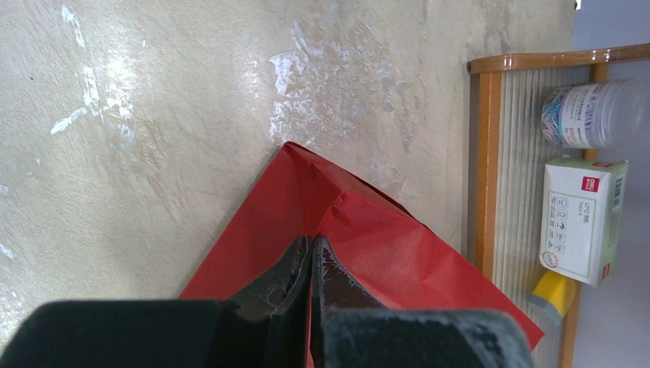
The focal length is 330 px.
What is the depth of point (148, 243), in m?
0.184
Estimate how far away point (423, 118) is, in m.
0.261
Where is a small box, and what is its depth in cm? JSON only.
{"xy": [584, 218], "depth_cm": 29.8}
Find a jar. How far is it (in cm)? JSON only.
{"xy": [590, 115], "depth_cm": 26.8}
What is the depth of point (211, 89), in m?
0.185
